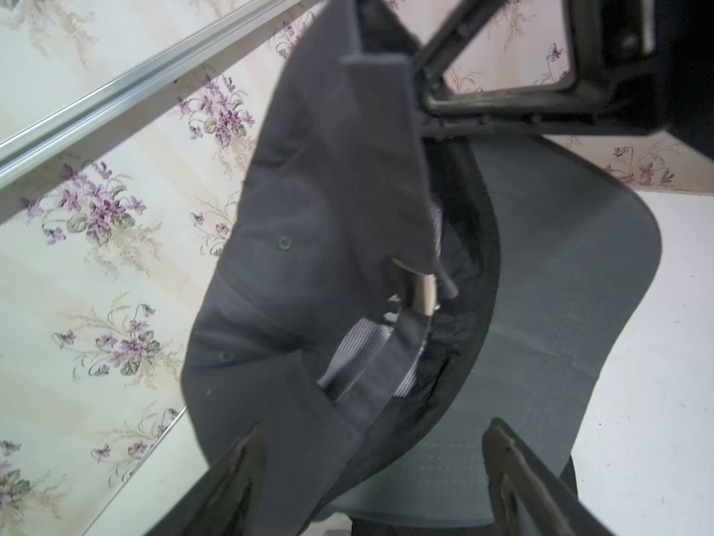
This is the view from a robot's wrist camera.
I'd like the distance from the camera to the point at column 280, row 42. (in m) Approximately 0.569 m
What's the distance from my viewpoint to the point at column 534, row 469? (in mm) Approximately 69 mm
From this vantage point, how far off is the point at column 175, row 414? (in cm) Approximately 56.8 cm
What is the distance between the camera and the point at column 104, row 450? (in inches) Approximately 19.9 in
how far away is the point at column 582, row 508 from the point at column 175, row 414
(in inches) Approximately 26.0 in
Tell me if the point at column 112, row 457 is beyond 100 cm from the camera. No
